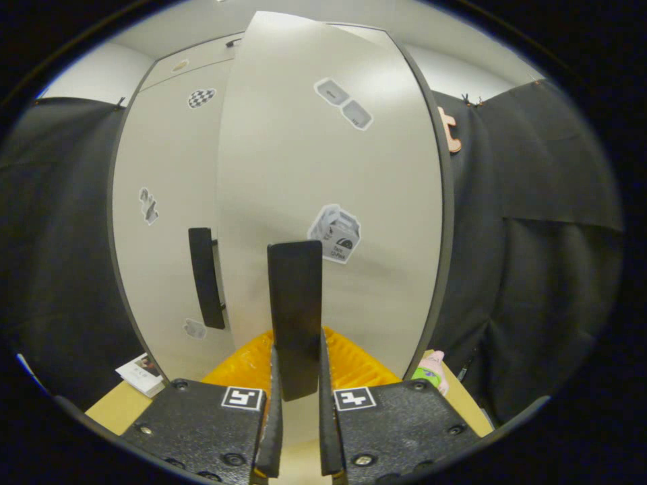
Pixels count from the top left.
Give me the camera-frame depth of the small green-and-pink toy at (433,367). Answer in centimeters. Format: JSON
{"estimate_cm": 38.9}
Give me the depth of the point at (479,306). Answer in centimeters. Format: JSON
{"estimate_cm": 74.1}
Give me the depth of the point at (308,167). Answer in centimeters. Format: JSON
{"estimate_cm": 15.6}
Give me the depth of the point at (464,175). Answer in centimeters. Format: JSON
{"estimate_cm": 64.1}
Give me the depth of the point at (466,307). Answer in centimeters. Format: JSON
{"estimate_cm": 74.8}
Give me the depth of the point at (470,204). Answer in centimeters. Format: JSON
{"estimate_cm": 66.5}
